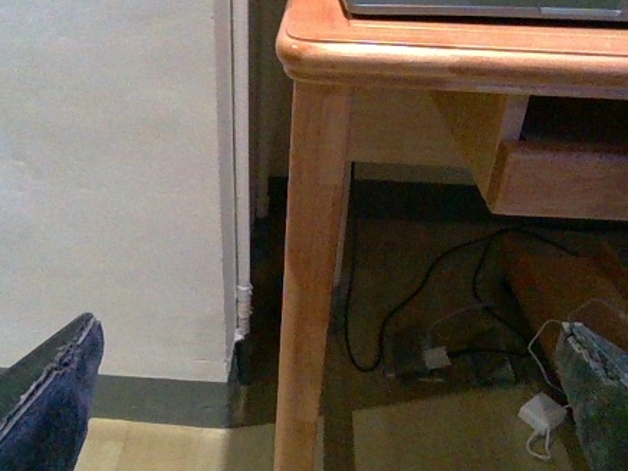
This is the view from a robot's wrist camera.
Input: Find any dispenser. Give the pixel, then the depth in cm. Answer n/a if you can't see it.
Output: n/a
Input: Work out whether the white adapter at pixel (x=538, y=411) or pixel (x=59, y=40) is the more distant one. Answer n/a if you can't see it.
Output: white adapter at pixel (x=538, y=411)
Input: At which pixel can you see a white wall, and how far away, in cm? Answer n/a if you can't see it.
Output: (x=20, y=111), 67.8 centimeters
